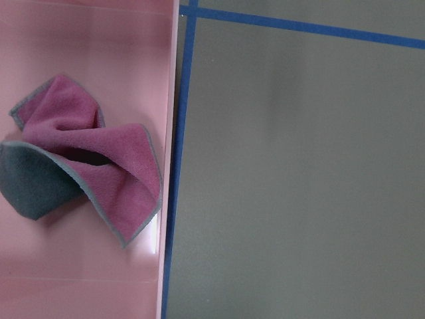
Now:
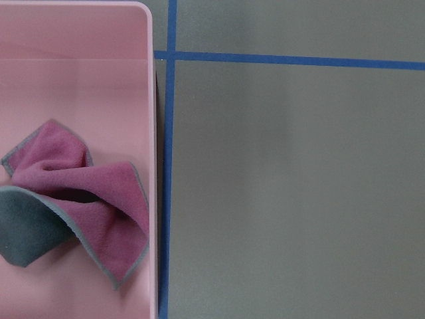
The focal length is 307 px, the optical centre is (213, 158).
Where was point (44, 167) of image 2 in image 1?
[56, 126]
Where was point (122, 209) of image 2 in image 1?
[134, 173]
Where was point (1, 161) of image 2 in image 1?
[10, 112]
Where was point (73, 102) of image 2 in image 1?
[85, 55]
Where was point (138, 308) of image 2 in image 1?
[143, 264]
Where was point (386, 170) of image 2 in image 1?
[399, 154]
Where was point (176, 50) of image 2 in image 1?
[199, 6]
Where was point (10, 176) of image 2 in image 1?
[20, 128]
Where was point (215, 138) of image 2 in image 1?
[231, 107]
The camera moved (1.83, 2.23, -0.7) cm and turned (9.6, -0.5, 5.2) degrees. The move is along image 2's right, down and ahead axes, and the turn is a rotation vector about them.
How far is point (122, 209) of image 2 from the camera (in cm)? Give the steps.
Same point in image 1: (134, 173)
Lens distortion: small
With the camera's turn undone = (134, 173) rotated by (-9.6, 0.5, -5.2) degrees = (139, 233)
Parallax in y = 233 - 209 = 24 px
Pixels from centre = 233 - 158 = 75 px
Depth = (focal length * move down - pixels from centre * move ahead) / parallax = (307 * 2.23 - 75 * (-0.7)) / 24 = (684.61 - (-52.5)) / 24 = 737.11 / 24 = 30.7 cm
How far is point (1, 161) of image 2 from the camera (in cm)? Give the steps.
Same point in image 1: (10, 112)
Lens distortion: small
With the camera's turn undone = (10, 112) rotated by (-9.6, 0.5, -5.2) degrees = (14, 182)
Parallax in y = 182 - 161 = 21 px
Pixels from centre = 182 - 158 = 24 px
Depth = (focal length * move down - pixels from centre * move ahead) / parallax = (307 * 2.23 - 24 * (-0.7)) / 21 = (684.61 - (-16.8)) / 21 = 701.41 / 21 = 33.4 cm
